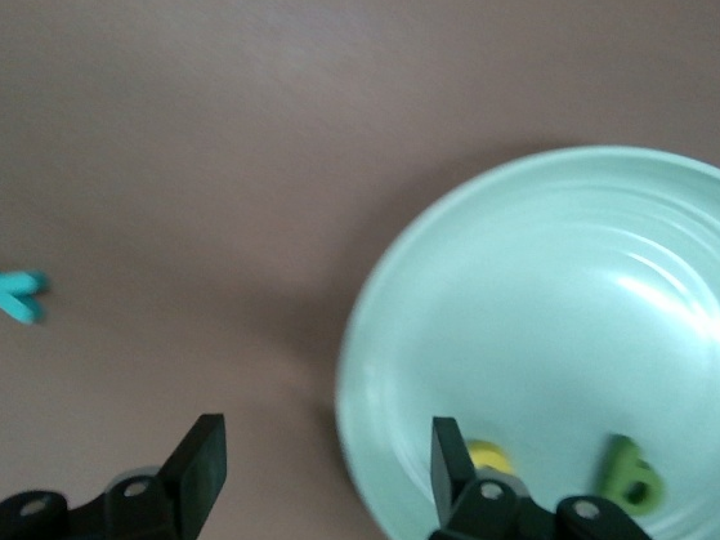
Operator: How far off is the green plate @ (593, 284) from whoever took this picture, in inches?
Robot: 8.1
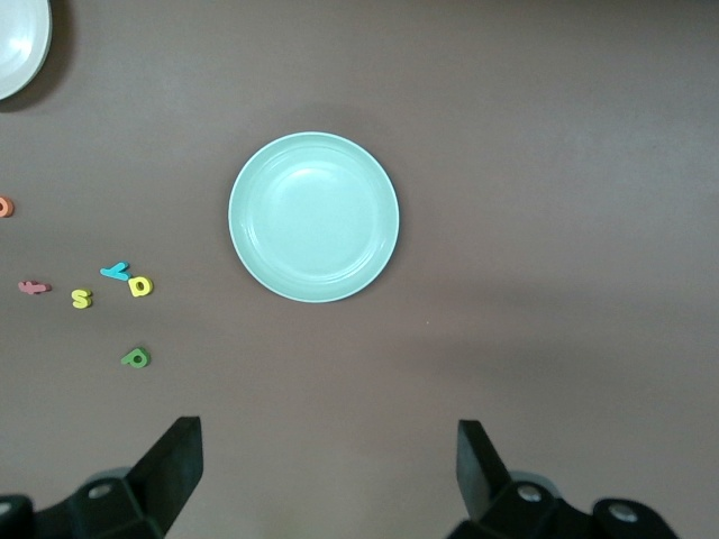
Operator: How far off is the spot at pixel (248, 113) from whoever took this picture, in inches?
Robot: 19.9
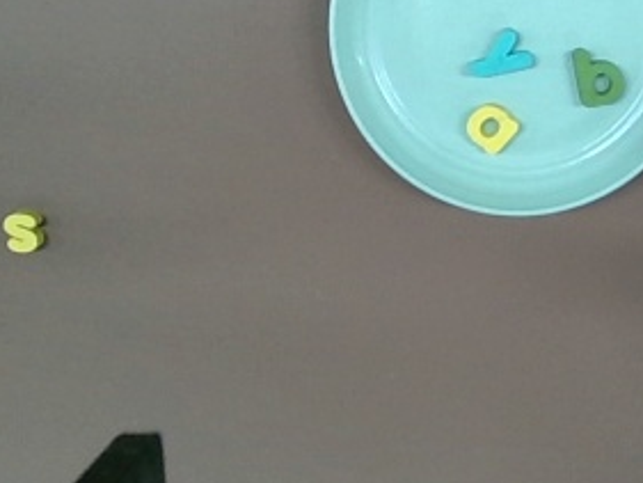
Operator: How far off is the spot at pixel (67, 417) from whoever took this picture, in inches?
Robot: 24.4
